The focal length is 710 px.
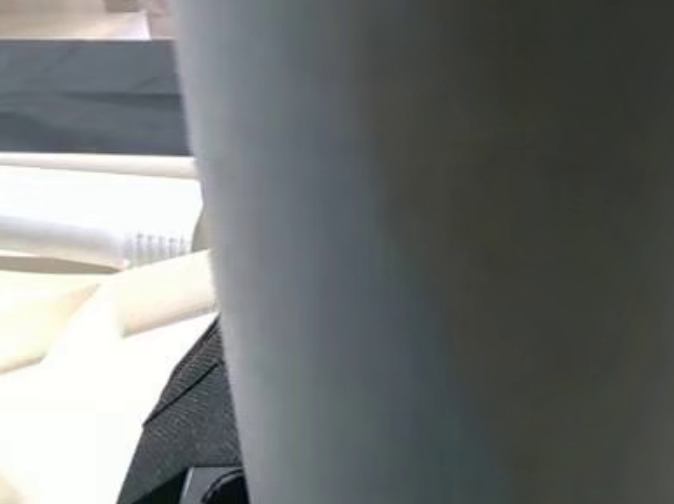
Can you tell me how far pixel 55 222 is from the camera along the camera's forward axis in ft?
1.109

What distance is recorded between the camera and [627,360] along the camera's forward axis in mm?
45

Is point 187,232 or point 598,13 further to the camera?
point 187,232

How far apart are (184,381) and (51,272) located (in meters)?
0.288

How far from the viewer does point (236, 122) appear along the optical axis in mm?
46

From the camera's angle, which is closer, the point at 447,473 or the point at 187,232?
the point at 447,473

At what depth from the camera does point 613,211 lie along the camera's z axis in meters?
0.040

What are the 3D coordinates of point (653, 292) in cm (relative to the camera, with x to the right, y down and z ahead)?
(2.0, 0.2, 4.3)

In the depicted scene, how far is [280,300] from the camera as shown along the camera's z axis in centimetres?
5.1

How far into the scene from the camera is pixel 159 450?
0.069 m

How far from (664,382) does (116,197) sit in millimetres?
331

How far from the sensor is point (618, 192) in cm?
4.0

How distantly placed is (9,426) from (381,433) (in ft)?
0.894

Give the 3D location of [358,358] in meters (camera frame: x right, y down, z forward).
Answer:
(0.002, 0.007, 0.049)

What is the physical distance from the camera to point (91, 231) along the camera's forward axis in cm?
33.2

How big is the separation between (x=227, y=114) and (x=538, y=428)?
30 millimetres

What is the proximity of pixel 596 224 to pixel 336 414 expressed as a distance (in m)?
0.023

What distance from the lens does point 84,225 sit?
1.096 feet

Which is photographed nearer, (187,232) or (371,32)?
(371,32)

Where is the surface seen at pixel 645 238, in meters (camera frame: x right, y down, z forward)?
(0.018, -0.001, 0.041)
